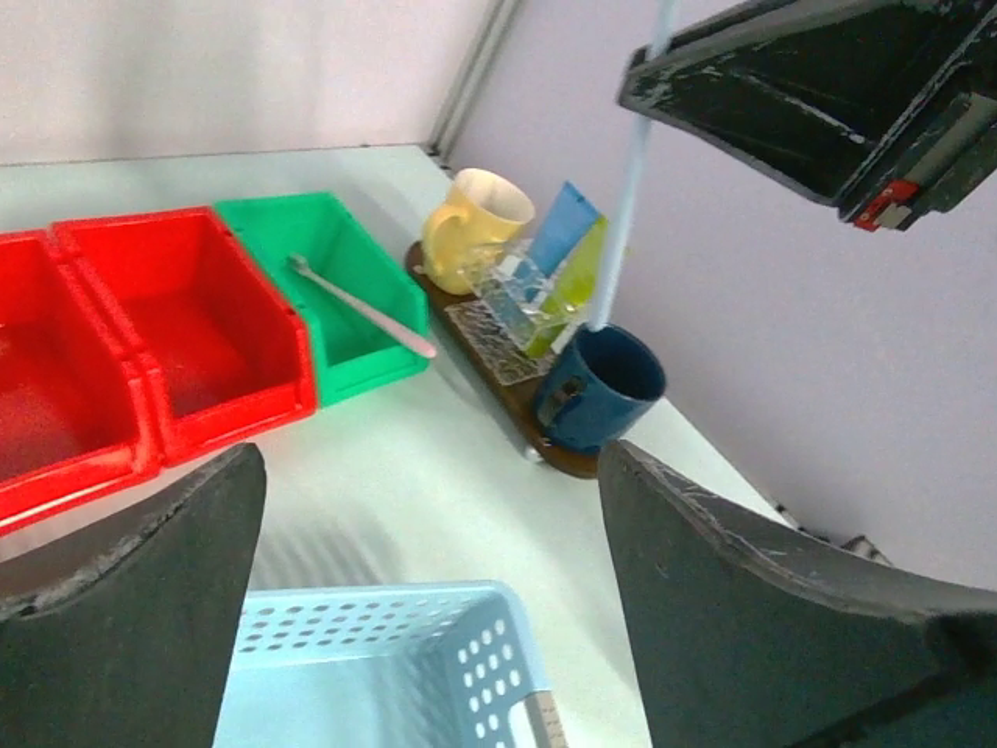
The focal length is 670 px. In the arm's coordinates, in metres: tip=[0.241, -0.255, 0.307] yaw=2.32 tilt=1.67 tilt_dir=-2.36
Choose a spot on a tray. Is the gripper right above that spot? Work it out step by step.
Tray: pixel (371, 666)
Spot straight below the gripper: below the picture
Error right in the picture ≈ 0.079 m
Error up in the picture ≈ 0.081 m
Picture right, in the arm's axes = (cos(yaw), sin(yaw)) = (cos(2.32), sin(2.32)) = (-0.681, 0.732)
Picture up, in the arm's axes = (-sin(yaw), cos(yaw)) = (-0.732, -0.681)
Move = error right × picture right + error up × picture up = 0.079 × (-0.681, 0.732) + 0.081 × (-0.732, -0.681) = (-0.113, 0.003) m
New position = tip + move = (0.241, -0.255) + (-0.113, 0.003) = (0.128, -0.252) m
Distance to move = √((-0.113)² + 0.003²) = 0.113 m
Lined up (within 0.02 m)? 0.113 ≥ 0.02, so no
